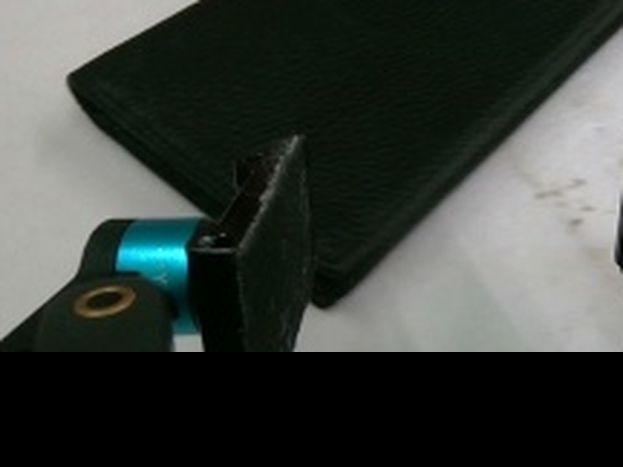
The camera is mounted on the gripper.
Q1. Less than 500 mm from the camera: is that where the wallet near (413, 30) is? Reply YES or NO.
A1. YES

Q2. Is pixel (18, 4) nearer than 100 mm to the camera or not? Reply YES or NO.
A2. NO

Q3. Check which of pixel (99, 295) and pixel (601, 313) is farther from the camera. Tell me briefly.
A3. Comparing how far pixel (99, 295) and pixel (601, 313) are from the camera, the farther is pixel (601, 313).

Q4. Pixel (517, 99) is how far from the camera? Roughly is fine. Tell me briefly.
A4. The z-distance from the camera to pixel (517, 99) is 168 mm.

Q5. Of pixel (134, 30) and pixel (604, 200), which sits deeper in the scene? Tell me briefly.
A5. Measured from the camera, the farther of pixel (134, 30) and pixel (604, 200) is pixel (134, 30).

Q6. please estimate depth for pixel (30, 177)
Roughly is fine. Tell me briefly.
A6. Pixel (30, 177) is at a depth of 172 mm.

